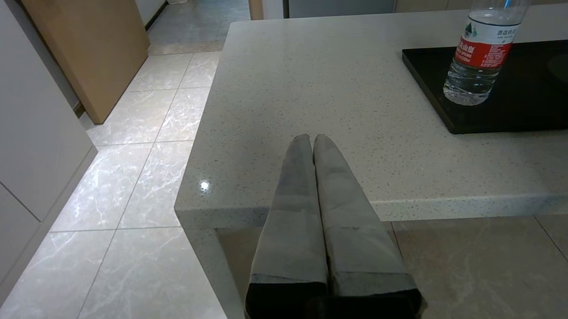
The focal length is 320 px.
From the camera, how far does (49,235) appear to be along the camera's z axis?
139.3 centimetres

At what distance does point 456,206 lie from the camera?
1.207ft

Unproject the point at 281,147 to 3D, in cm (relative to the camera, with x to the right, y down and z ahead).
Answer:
(-0.3, -1.7, 43.9)

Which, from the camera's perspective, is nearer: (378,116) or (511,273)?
(378,116)

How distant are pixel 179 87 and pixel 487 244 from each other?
213.8cm

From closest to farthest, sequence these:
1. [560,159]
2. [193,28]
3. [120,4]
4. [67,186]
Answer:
1. [560,159]
2. [67,186]
3. [120,4]
4. [193,28]

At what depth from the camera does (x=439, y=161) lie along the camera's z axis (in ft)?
1.335

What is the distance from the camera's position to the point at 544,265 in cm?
116.6

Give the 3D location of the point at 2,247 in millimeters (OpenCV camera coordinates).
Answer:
(-1083, 342, 1195)

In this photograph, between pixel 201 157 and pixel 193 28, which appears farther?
pixel 193 28

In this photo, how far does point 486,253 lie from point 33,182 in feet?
6.223

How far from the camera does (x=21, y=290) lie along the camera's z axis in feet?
3.984

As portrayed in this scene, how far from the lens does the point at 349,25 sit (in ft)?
2.513

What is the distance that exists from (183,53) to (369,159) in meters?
2.770

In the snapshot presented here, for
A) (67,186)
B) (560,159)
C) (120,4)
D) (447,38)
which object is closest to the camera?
(560,159)

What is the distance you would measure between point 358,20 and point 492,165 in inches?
20.98

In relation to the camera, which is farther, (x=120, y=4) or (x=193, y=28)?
(x=193, y=28)

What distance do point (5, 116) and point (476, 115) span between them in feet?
5.216

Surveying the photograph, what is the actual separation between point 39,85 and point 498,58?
1716 mm

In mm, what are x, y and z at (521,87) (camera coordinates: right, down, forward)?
(391, -119, 517)

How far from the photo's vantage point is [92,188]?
5.237 ft

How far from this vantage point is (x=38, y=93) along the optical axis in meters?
1.400

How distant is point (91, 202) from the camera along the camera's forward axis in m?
1.524
